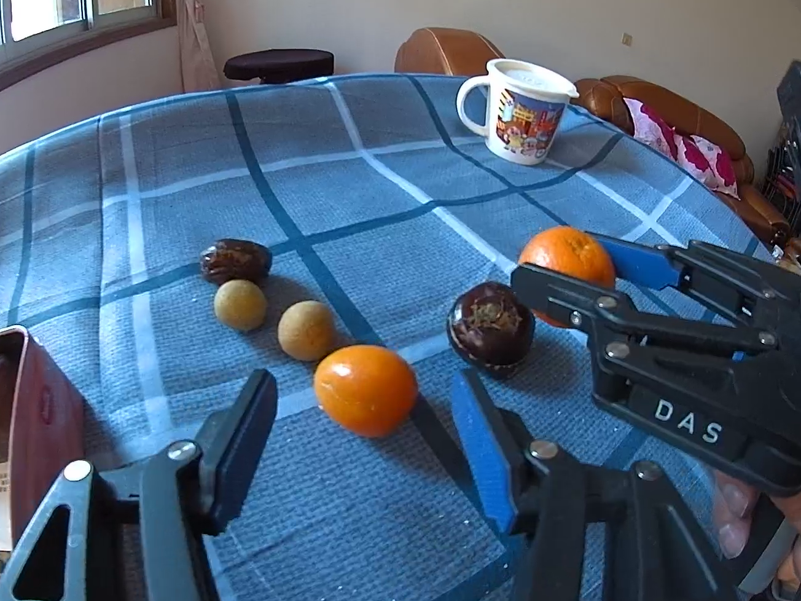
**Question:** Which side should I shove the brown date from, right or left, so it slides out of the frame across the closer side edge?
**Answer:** right

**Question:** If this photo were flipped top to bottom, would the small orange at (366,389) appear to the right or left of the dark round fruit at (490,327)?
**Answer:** left

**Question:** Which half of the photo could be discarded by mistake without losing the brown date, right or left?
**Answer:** right

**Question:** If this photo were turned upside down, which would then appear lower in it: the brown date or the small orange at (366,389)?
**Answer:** the brown date

